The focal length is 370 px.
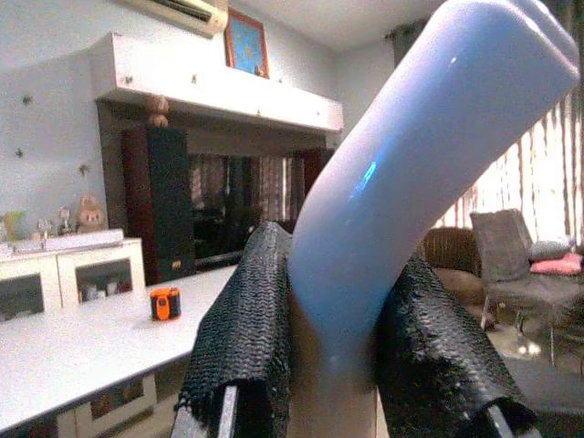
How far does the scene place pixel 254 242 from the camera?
8.1 cm

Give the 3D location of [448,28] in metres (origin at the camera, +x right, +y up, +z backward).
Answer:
(0.026, 0.032, -0.062)

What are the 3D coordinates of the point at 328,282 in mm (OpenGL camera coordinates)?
(7, -12, -68)

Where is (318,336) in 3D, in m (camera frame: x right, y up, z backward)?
(0.005, -0.023, -0.071)

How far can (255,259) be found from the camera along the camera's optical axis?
0.073 metres

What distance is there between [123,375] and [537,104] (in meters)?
0.814

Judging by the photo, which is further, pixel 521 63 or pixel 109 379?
pixel 109 379

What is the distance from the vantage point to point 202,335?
64 mm

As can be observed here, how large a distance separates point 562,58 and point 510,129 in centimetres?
1.3

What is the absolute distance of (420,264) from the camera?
0.078 m

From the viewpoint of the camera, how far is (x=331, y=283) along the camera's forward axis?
2.69 inches

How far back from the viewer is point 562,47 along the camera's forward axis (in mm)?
62

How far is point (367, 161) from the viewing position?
6.5 centimetres

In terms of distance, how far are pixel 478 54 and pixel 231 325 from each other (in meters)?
0.059

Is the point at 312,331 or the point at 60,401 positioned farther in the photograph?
the point at 60,401

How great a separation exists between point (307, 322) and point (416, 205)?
0.030m

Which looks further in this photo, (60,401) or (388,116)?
(60,401)

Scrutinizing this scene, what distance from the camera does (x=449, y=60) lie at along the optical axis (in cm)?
6.2

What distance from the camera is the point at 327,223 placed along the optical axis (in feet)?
0.217
